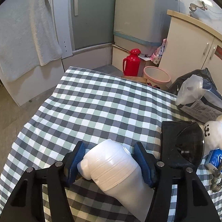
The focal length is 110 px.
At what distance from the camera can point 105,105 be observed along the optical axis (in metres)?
0.155

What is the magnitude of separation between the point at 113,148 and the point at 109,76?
14.1 centimetres

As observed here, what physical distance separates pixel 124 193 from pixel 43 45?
954mm

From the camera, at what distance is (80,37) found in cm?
81.1

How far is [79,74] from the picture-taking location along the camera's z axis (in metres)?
0.188

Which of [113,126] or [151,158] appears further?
[113,126]

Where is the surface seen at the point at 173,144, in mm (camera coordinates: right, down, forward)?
(66, 34, 93)

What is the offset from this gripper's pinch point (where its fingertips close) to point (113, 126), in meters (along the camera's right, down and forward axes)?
(0.005, -0.022, 0.008)

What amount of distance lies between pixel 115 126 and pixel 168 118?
0.289 feet

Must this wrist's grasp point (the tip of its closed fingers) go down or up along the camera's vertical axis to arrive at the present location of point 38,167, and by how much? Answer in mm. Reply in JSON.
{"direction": "down", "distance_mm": 26}

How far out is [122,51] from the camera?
3.193ft

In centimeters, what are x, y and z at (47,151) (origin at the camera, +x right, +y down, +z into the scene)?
(-8.1, 5.0, 10.8)

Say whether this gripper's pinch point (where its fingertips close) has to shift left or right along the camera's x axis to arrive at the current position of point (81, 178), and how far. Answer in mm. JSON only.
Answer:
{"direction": "left", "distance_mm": 30}

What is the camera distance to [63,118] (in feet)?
0.462

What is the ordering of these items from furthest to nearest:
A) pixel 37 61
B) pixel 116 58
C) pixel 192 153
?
pixel 116 58
pixel 37 61
pixel 192 153

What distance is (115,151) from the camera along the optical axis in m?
0.080

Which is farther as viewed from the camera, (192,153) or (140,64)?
(140,64)

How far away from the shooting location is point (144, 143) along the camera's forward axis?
124 millimetres

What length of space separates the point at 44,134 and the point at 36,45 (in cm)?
84.2

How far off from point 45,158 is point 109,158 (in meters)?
0.088

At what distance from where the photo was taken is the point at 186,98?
121 millimetres

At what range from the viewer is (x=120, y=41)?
2.987 ft

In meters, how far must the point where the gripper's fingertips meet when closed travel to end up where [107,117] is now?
0.036

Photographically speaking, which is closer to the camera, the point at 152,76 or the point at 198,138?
the point at 198,138

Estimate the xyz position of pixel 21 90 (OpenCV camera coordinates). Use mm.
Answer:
(-867, -212, 732)

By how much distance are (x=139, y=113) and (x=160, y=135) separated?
4.4 cm

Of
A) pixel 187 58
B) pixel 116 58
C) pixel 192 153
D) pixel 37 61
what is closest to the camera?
pixel 192 153
